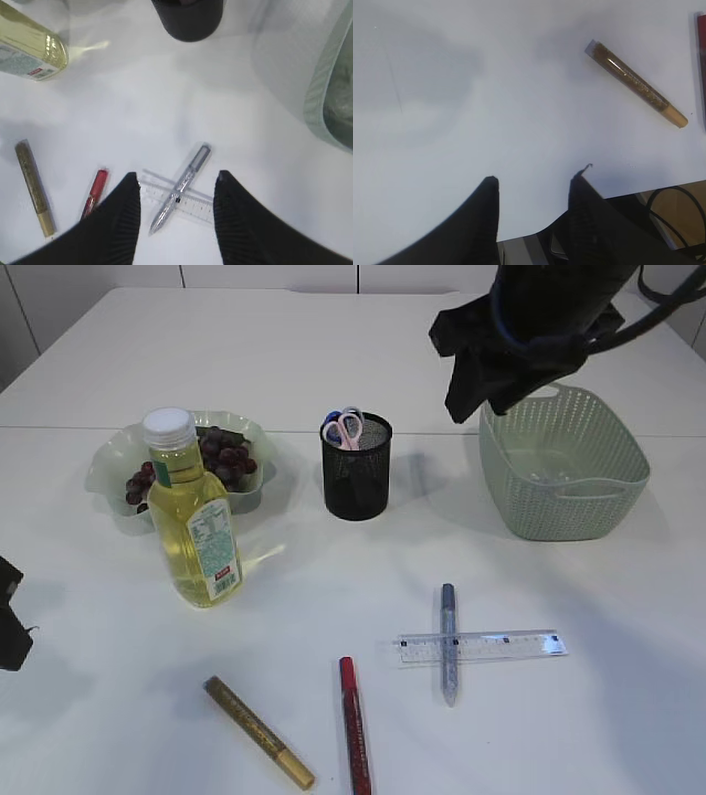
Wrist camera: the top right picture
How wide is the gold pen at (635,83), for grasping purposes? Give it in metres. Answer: 0.014
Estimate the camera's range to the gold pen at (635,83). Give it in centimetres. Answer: 26.6
